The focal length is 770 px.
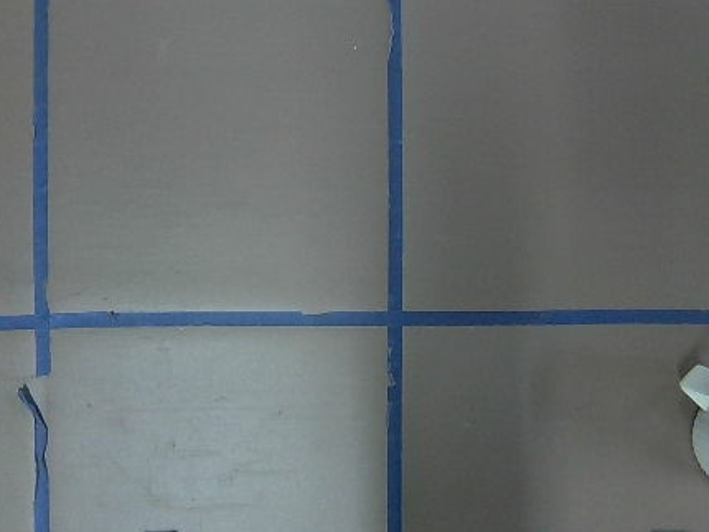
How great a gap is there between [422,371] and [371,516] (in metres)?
0.106

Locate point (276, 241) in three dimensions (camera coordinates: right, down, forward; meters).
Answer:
(-0.053, -0.017, 0.524)

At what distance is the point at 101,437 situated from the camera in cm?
52.4

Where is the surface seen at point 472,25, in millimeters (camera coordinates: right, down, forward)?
(79, -162, 521)

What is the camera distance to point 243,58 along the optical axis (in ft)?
1.703

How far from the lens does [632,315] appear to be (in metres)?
0.530

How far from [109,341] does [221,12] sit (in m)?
0.234

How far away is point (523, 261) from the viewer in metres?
0.527

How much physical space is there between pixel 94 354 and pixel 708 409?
1.368ft

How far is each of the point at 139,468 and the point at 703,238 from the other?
41.7 centimetres

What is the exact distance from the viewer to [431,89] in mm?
522

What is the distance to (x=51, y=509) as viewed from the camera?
524 mm

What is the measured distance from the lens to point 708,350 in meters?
0.531

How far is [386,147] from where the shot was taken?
52.3cm

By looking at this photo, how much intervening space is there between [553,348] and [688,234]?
4.77 inches

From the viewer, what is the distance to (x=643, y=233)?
1.732 feet

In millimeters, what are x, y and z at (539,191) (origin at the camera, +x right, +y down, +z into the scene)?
(126, -51, 526)

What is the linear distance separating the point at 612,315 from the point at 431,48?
8.68 inches
